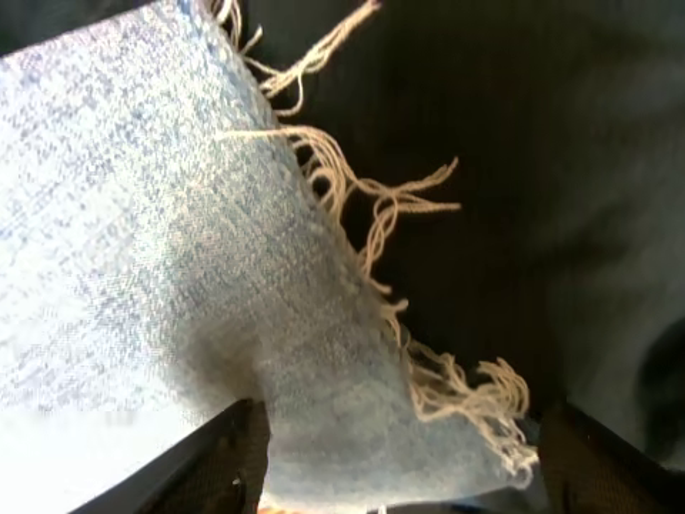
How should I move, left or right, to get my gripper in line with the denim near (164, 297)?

left

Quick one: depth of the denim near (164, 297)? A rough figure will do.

about 9 cm

